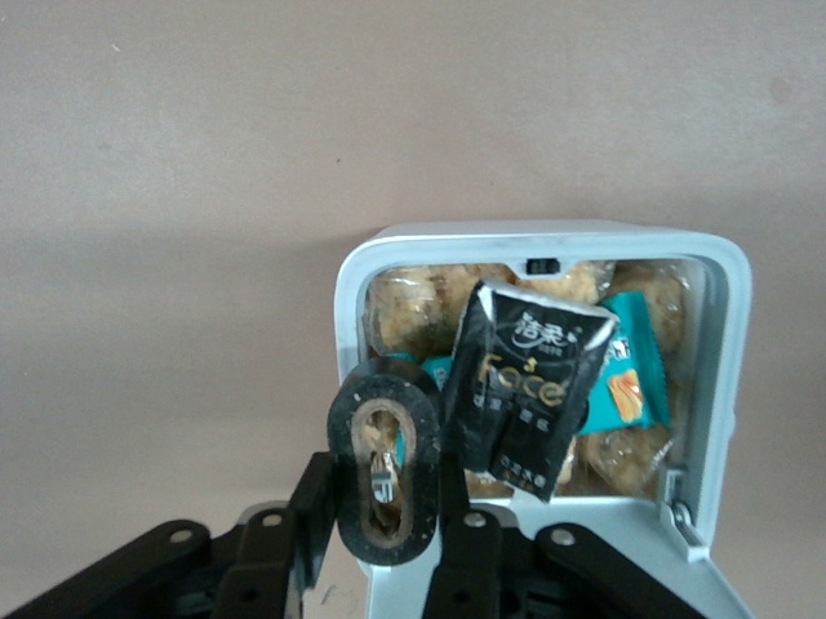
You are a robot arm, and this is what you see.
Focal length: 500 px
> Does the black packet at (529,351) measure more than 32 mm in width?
Yes
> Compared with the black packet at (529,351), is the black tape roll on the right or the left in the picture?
Left
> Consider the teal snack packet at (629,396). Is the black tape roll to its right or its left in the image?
Left
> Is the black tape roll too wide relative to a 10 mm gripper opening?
Yes
